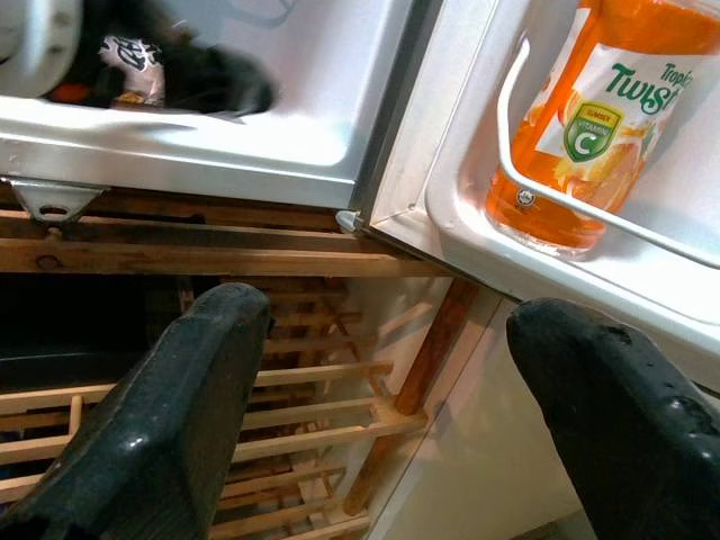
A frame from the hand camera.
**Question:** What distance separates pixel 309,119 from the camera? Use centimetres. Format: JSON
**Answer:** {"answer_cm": 35.8}

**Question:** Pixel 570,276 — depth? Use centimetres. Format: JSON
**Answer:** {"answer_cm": 18.7}

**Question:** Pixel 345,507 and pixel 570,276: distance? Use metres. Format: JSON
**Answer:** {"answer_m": 0.445}

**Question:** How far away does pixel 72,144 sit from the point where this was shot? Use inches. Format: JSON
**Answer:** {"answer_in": 9.6}

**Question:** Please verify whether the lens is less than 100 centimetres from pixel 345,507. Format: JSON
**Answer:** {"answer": true}

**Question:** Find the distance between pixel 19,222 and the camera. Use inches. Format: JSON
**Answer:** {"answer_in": 8.7}

